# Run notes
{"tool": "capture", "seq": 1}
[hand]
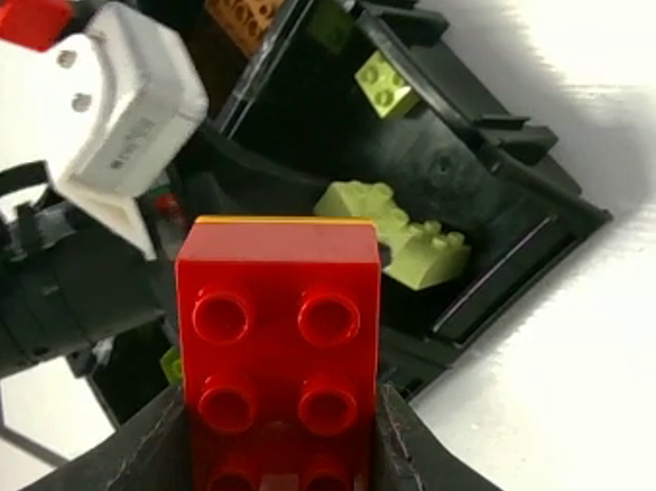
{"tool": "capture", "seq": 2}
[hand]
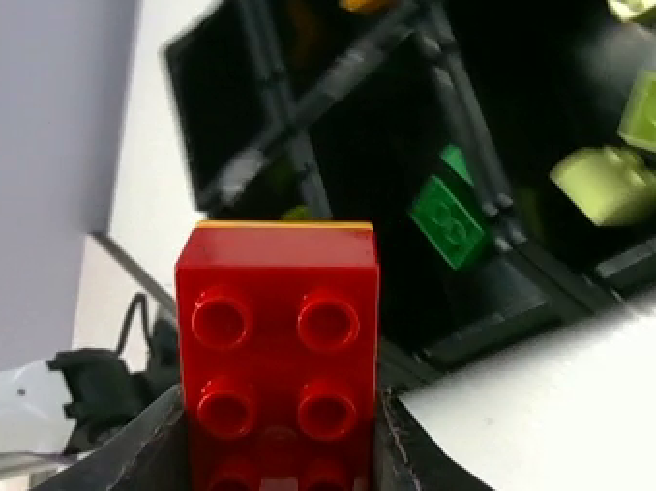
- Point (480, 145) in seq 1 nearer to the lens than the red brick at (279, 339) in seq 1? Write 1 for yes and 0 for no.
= 0
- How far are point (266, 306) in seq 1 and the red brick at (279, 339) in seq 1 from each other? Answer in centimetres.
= 0.6
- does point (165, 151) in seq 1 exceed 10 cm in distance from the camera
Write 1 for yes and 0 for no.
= 1
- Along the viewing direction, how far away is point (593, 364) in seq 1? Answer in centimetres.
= 39.2
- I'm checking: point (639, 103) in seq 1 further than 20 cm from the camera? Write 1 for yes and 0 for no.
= 1
